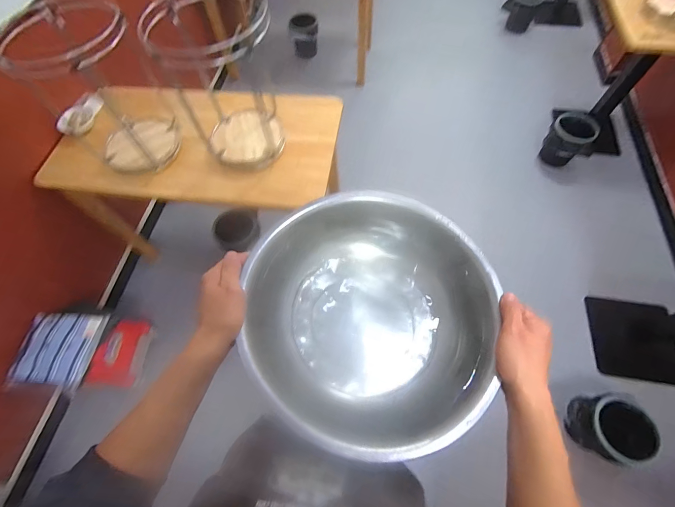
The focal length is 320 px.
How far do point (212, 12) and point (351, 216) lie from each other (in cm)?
229.1

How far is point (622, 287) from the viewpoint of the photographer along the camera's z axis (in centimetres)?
183.6

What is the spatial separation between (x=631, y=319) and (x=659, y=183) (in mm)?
896

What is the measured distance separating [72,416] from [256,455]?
1565 mm

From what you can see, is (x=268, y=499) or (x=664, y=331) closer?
(x=268, y=499)

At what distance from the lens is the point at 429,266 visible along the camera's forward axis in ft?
1.773

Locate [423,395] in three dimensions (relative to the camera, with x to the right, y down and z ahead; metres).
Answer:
(0.126, 0.210, 0.472)

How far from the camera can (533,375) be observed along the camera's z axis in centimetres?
38.6

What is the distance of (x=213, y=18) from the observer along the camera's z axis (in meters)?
2.094

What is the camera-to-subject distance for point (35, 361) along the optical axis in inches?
46.52

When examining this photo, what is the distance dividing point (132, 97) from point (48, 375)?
1136 millimetres

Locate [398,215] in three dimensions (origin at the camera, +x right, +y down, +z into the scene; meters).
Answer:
(0.102, -0.064, 0.543)

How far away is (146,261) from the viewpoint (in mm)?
1899

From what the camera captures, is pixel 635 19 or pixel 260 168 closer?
pixel 260 168

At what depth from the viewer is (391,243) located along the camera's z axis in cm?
55.1

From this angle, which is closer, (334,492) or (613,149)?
(334,492)

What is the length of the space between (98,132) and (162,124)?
0.357m

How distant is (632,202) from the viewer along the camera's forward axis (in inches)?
75.79

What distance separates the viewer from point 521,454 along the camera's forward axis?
37.5 centimetres

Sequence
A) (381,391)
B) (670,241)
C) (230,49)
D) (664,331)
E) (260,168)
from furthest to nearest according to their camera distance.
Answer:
(670,241) → (664,331) → (260,168) → (230,49) → (381,391)

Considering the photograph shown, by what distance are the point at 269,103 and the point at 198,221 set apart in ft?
3.523

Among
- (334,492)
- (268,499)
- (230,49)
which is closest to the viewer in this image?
(268,499)

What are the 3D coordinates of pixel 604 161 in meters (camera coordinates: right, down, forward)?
(1.596, -0.551, 1.965)
